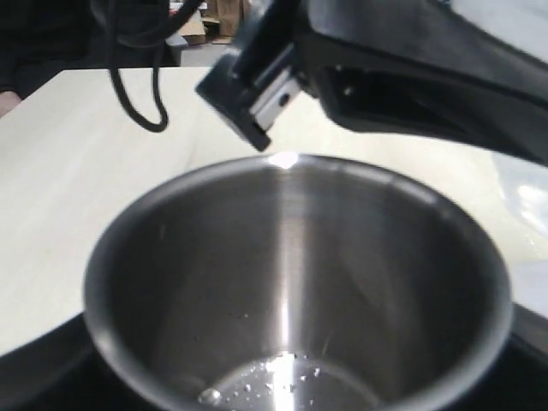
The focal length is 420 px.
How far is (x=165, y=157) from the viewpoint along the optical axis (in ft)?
1.154

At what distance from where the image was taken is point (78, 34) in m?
0.914

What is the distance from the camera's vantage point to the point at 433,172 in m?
0.320

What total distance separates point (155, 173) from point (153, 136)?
6.6 cm

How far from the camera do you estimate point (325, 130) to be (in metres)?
0.385

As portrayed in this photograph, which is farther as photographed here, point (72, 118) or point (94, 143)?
point (72, 118)

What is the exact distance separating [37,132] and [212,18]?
10.599 feet

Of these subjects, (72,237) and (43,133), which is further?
(43,133)

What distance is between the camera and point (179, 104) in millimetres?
445

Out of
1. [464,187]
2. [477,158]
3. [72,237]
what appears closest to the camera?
[72,237]

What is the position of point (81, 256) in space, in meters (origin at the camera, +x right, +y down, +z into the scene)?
(-0.115, 0.041, 0.256)

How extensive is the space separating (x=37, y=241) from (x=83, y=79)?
31.2 cm

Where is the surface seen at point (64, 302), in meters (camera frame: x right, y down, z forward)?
(-0.111, 0.061, 0.226)

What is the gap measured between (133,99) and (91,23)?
0.581 m

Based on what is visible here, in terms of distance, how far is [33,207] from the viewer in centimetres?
30.0

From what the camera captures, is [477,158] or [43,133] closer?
[477,158]

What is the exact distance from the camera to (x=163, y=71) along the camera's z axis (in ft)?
1.756

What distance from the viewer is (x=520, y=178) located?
308 mm

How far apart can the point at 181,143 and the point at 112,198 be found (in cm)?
8.8

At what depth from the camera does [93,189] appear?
1.039 feet

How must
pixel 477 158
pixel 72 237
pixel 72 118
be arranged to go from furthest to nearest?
pixel 72 118, pixel 477 158, pixel 72 237

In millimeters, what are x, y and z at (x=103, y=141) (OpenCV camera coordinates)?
(-153, -42, 381)

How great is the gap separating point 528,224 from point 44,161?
0.364 m
